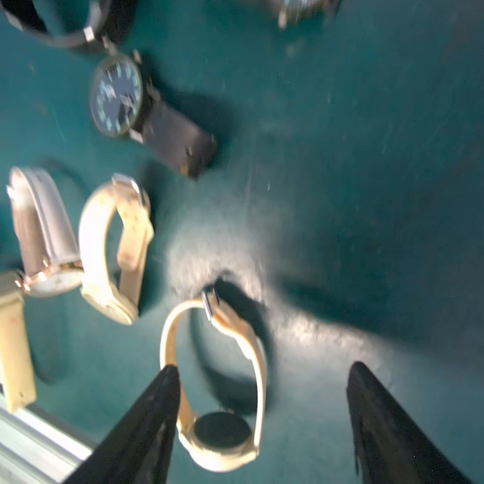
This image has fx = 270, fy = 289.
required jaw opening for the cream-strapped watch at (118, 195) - 3.6 cm
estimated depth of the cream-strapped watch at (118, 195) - 13.4 cm
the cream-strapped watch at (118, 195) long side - 7.0 cm
